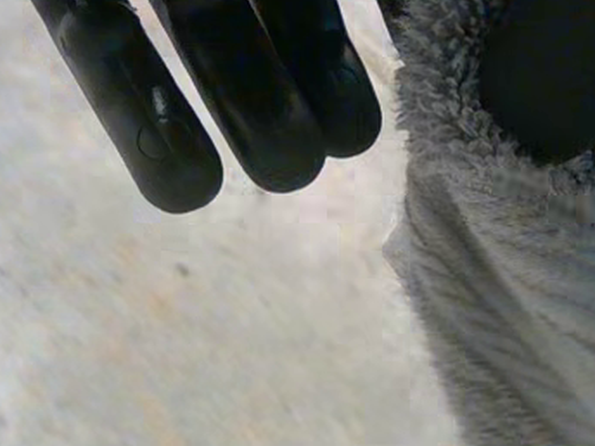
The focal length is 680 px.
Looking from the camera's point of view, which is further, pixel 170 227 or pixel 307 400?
pixel 170 227

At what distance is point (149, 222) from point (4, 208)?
15.6cm

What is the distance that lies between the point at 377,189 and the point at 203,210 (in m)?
0.163

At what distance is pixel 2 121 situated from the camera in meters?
0.736

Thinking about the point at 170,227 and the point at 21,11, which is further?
the point at 21,11

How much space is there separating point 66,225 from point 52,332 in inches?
4.10

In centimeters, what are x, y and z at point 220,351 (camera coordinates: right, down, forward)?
(-6.3, 10.7, 57.7)

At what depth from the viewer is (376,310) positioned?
563 mm

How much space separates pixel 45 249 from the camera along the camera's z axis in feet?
2.154

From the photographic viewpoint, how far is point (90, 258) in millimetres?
640

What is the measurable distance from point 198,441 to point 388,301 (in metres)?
0.188

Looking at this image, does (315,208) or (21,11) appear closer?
(315,208)

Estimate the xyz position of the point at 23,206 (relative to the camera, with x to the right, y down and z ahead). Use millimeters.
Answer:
(-265, -17, 684)

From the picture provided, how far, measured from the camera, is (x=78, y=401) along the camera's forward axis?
58.5cm

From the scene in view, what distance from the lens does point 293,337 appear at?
569 millimetres

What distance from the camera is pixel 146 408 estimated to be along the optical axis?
57.0 centimetres

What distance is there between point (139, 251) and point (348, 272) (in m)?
0.194

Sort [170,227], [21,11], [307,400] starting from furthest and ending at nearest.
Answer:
1. [21,11]
2. [170,227]
3. [307,400]

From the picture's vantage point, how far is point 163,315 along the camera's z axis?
602mm

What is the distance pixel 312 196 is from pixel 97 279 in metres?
0.207

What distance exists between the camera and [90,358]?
23.60 inches

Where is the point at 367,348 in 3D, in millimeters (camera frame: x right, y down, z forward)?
(57, 101, 551)

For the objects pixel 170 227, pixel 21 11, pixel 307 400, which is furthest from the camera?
pixel 21 11
